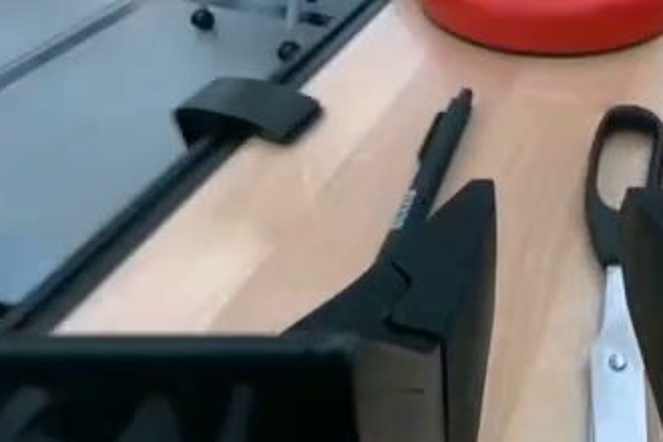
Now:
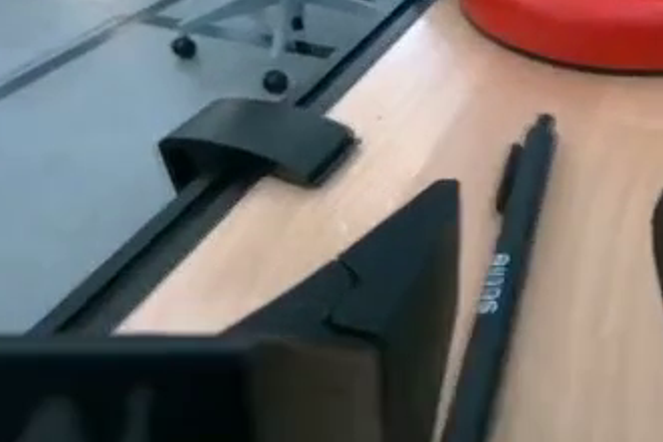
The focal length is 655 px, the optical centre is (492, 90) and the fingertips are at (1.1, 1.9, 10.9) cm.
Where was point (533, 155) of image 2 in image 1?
[453, 120]
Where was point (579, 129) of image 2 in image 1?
[494, 100]
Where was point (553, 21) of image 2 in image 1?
[486, 13]
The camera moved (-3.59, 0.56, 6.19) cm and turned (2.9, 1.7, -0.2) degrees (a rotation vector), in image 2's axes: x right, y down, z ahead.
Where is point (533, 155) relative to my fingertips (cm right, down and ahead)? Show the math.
In image 1: (453, 120)
Lens distortion: small
With the camera's turn undone = (453, 120) rotated by (-2.9, -1.7, 0.2) degrees = (433, 153)
Shift in x = 433 - 533 = -100 px
Pixels from centre = 433 - 492 = -59 px
Depth = (focal length * move right - pixels from centre * move ahead) / shift = (655 * (-3.59) - (-59) * 6.19) / (-100) = (-2351.45 - (-365.21)) / (-100) = -1986.24 / (-100) = 19.9 cm
Right of the camera = (x - centre x) * depth / focal length = (533 - 492) * 19.9 / 655 = 1.2 cm
Down from the camera = (y - centre y) * depth / focal length = (155 - 90) * 19.9 / 655 = 2.0 cm
From the fingertips = (right, down, depth) - fingertips = (1.2, 2.0, 19.9) - (1.1, 1.9, 10.9) = (0.1, 0.1, 9.0) cm
If I closed now, would that point be between the fingertips? no
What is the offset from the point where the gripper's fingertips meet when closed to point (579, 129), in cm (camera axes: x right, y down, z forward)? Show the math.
In image 1: (494, 100)
Lens distortion: small
With the camera's turn undone = (494, 100) rotated by (-2.9, -1.7, 0.2) degrees = (474, 133)
Shift in x = 474 - 579 = -105 px
Pixels from centre = 474 - 492 = -18 px
Depth = (focal length * move right - pixels from centre * move ahead) / shift = (655 * (-3.59) - (-18) * 6.19) / (-105) = (-2351.45 - (-111.42)) / (-105) = -2240.03 / (-105) = 21.3 cm
Right of the camera = (x - centre x) * depth / focal length = (579 - 492) * 21.3 / 655 = 2.8 cm
Down from the camera = (y - centre y) * depth / focal length = (129 - 90) * 21.3 / 655 = 1.3 cm
From the fingertips = (right, down, depth) - fingertips = (2.8, 1.3, 21.3) - (1.1, 1.9, 10.9) = (1.7, -0.6, 10.4) cm
If I closed now, would that point be between the fingertips? no
